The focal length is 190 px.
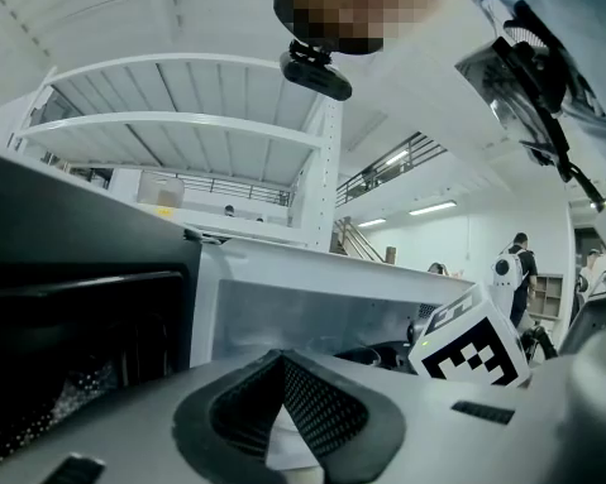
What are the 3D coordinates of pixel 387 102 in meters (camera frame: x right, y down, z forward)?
(0.875, -1.405, 1.674)

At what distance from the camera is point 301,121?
1207mm

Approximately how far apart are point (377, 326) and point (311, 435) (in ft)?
1.01

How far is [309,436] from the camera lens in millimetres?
63

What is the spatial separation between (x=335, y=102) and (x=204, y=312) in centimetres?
104.2

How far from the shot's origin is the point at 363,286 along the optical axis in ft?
0.52

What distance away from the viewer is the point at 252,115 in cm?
117.0

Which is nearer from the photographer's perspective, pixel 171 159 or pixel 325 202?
pixel 325 202

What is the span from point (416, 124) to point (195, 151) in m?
2.16

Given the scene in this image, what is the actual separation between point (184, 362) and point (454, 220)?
182.41 inches

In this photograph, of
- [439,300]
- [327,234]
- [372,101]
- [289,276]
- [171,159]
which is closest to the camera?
[289,276]

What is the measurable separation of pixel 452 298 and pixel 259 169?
1135 millimetres

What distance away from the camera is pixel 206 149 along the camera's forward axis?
91.1 centimetres

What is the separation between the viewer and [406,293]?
0.565 feet

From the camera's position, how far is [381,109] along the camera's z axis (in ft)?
5.51

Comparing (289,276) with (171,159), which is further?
(171,159)

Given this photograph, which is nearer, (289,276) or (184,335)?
(184,335)

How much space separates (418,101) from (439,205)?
8.055 feet

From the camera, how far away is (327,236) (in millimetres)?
746

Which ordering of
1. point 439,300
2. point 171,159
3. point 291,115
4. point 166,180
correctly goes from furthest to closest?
point 291,115 > point 171,159 > point 166,180 > point 439,300

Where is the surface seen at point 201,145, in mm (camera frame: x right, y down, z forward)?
(-512, -515, 867)

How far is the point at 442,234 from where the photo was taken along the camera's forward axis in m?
3.63

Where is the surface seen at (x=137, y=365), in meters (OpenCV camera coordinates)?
(-0.072, 0.054, 0.055)
